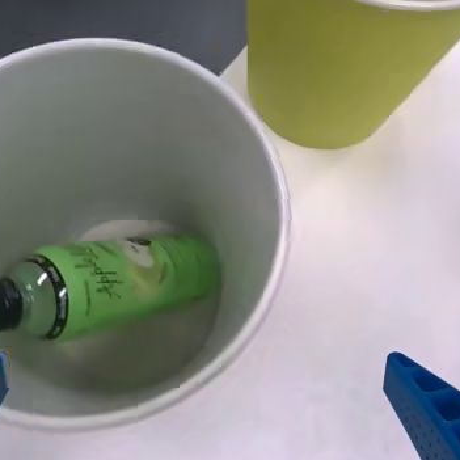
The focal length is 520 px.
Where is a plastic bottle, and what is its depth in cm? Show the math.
Location: (104, 287)
Edges: (82, 241), (97, 330)
Span in pixels = √((97 - 82)² + (330 - 241)²) = 90 px
Real span ≈ 6.7 cm
Distance from the camera = focal length · real span / span in pixels = 520 · 6.7 / 90 = 38.7 cm
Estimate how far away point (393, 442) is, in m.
0.432
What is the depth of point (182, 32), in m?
1.485
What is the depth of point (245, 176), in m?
0.311
